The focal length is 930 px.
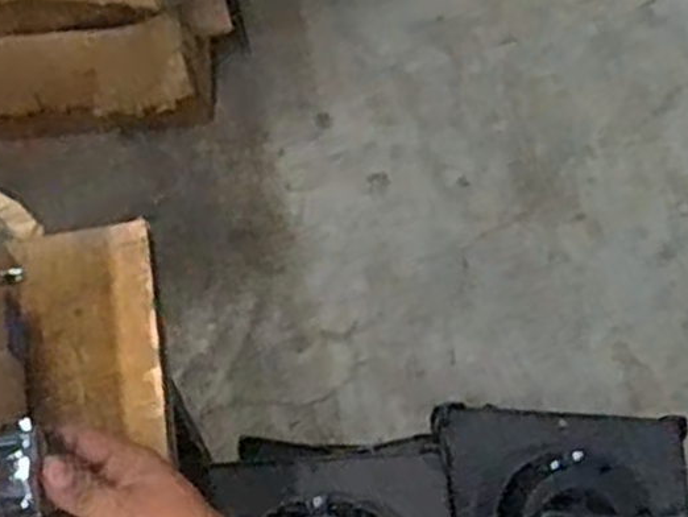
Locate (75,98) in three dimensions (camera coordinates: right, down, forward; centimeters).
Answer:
(-44.0, -26.1, 157.4)

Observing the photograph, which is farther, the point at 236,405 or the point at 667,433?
the point at 236,405

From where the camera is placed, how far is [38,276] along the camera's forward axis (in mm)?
702

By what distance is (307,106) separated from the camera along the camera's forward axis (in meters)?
1.761

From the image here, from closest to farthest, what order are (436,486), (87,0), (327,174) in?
(436,486) < (87,0) < (327,174)

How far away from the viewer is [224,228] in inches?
65.14

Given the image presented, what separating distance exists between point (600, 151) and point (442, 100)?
0.303m

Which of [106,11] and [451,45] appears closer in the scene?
[106,11]

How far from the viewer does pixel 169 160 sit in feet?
5.634

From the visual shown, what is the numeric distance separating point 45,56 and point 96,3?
23.2cm

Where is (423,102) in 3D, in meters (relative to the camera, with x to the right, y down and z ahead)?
(0.148, -0.288, 1.761)

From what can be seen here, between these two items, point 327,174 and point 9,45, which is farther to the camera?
point 327,174

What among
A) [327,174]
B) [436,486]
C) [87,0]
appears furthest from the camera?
[327,174]

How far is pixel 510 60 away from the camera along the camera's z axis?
176.8 cm

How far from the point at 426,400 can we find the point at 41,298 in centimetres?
88.2

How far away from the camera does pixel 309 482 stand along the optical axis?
101.2 centimetres

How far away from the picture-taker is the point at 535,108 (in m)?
1.736

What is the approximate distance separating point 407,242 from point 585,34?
20.77 inches

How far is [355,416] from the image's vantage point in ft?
4.868

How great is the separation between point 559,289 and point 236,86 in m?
0.702

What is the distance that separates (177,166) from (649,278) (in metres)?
0.853

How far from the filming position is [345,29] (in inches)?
71.06

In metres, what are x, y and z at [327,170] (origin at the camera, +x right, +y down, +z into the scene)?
(-0.029, -0.156, 1.704)
